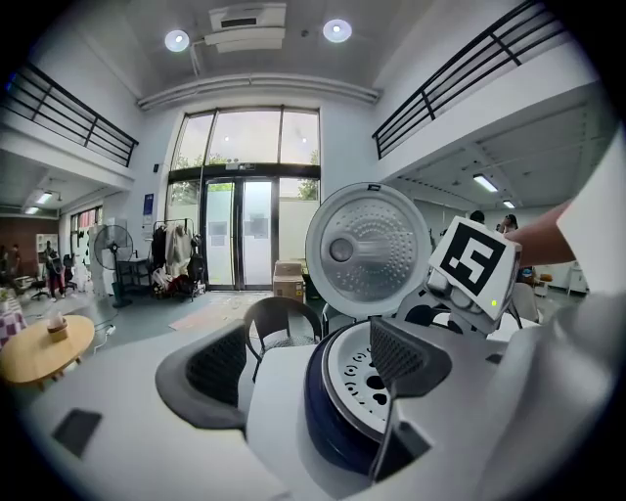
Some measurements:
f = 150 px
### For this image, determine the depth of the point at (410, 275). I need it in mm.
292 millimetres

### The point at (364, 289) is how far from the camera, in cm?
30.1 centimetres

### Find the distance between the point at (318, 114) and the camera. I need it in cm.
333.0 centimetres

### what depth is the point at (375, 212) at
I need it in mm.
293 millimetres

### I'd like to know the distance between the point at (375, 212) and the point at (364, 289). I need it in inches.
6.4 inches

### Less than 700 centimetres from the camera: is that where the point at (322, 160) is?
yes

